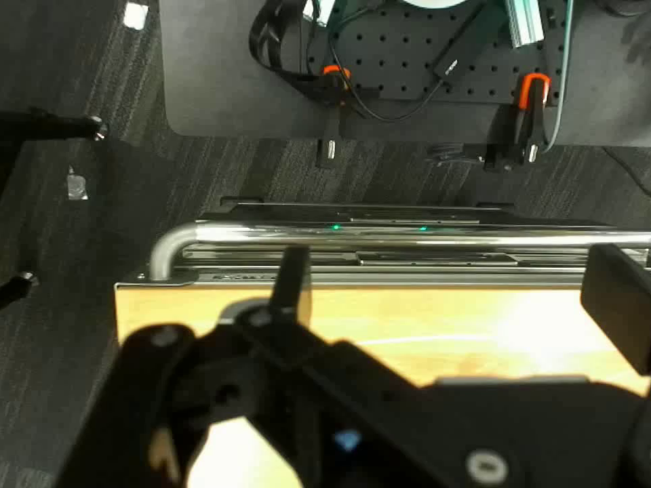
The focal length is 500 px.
Query: How far back from the lens is point (89, 202)? Answer in inches. Round it. Number only.
Result: 54
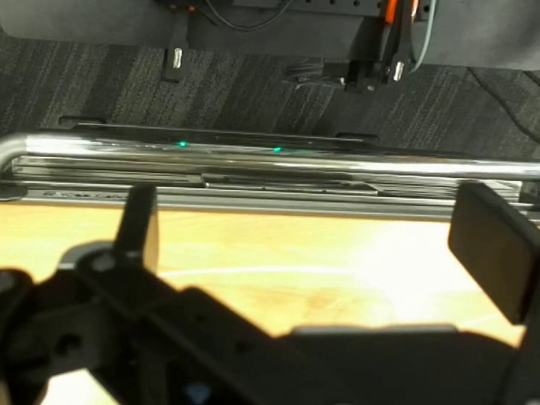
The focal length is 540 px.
Query: How far back from the lens is point (269, 90)? Answer in inches. Round it. Number only.
Result: 53
